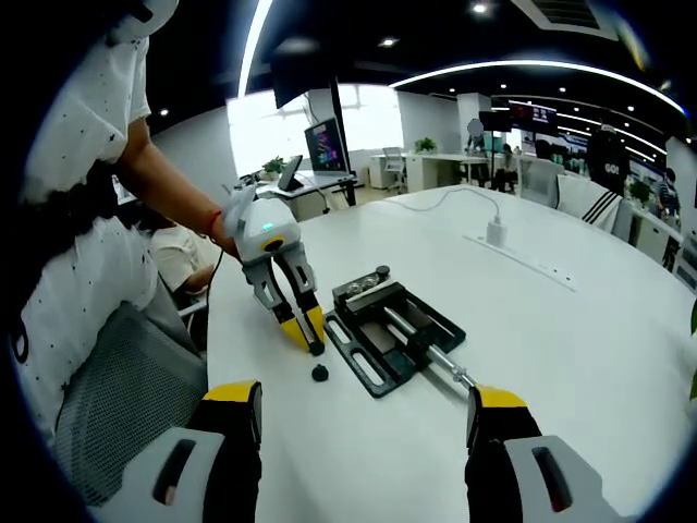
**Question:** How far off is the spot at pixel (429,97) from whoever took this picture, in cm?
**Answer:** 421.2

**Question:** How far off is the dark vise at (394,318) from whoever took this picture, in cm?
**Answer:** 25.9

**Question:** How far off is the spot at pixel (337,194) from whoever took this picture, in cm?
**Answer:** 234.1

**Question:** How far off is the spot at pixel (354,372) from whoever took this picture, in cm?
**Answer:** 24.3

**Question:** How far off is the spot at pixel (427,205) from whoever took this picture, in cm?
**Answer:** 76.2

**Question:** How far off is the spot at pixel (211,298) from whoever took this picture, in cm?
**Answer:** 41.5

